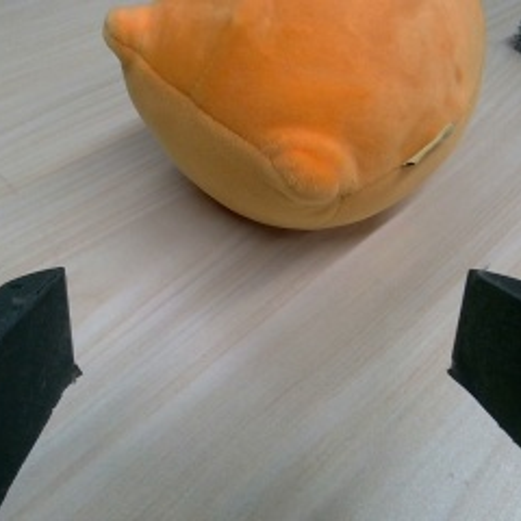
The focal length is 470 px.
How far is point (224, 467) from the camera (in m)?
0.144
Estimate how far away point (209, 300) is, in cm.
18.4
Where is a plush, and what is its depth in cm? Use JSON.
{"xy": [305, 98], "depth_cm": 14.0}
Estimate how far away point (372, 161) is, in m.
0.148
